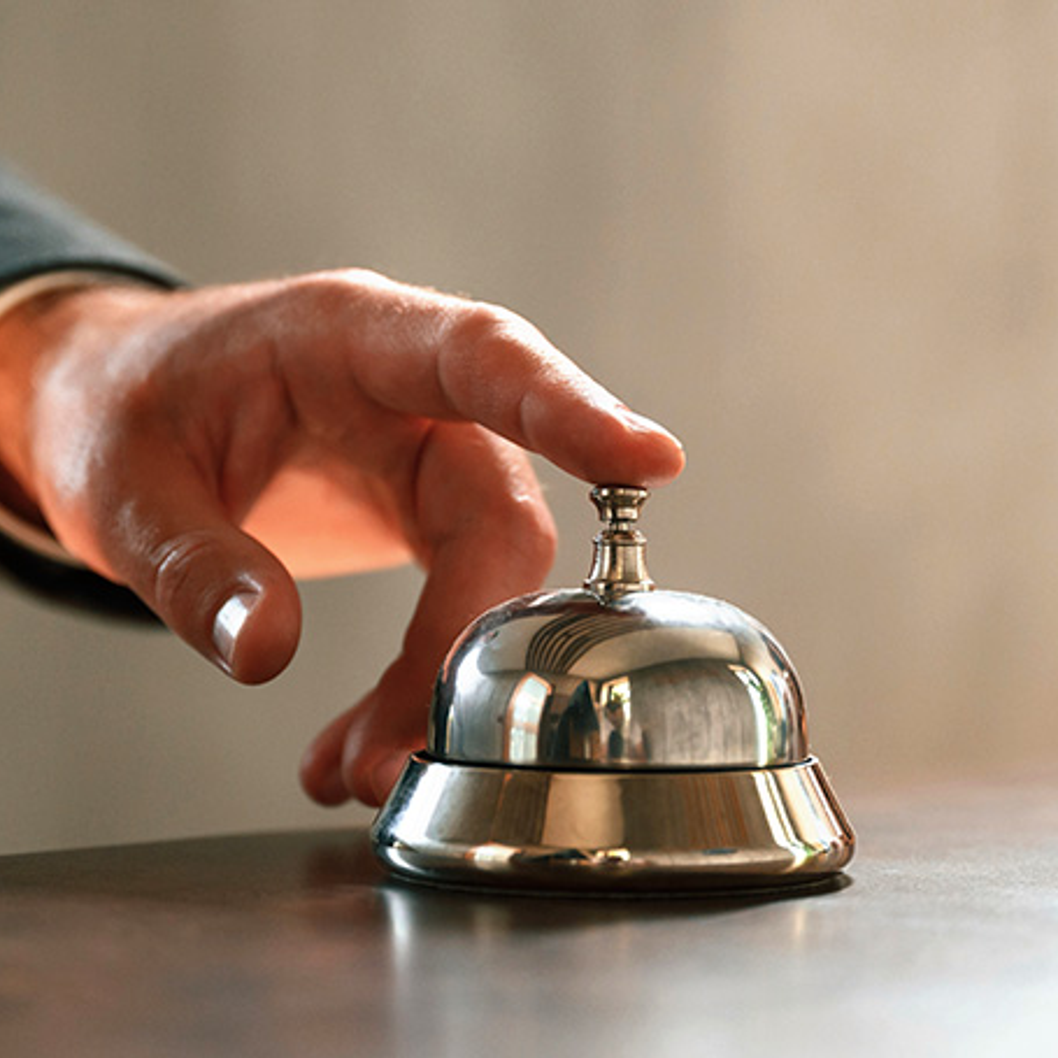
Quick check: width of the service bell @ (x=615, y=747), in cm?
Close to 7.3 cm.
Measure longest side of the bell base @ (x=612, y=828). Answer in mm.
Around 85 mm, longest side.
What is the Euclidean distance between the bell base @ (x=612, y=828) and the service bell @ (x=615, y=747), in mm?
I get 15 mm.
